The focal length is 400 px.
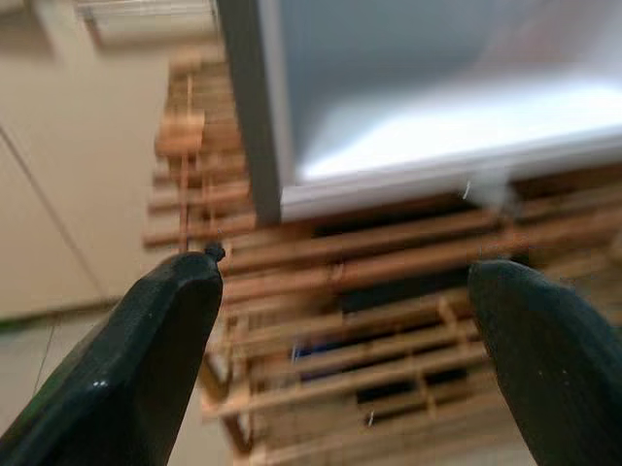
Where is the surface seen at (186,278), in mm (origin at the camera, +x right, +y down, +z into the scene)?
(-25, 9, 79)

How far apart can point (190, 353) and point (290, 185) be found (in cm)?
23.9

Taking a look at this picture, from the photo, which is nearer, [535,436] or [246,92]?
[535,436]

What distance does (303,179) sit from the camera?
317 millimetres

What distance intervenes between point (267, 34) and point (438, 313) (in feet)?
1.23

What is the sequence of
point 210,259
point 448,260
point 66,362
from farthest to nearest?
point 448,260 > point 210,259 > point 66,362

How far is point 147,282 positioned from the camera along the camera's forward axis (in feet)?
0.24

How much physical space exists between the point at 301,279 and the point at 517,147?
0.740 feet

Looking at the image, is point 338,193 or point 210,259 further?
point 338,193

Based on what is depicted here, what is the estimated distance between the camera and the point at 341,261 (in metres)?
0.32

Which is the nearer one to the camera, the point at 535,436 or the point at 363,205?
the point at 535,436

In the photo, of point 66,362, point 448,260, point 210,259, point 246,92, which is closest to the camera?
point 66,362

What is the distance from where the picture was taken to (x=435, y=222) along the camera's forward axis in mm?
338

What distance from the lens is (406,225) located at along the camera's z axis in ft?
1.09

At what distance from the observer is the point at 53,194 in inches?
29.08

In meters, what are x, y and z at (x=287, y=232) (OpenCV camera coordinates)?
(-0.022, -0.002, 0.338)

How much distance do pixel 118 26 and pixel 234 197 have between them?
1.336ft

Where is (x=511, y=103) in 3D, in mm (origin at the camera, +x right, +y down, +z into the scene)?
(206, -137, 409)

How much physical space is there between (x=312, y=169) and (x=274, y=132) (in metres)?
0.06

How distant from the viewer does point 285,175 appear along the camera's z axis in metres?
0.30

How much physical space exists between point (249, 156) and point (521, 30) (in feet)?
1.30

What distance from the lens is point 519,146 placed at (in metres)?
0.35

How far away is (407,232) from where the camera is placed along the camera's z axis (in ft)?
1.07
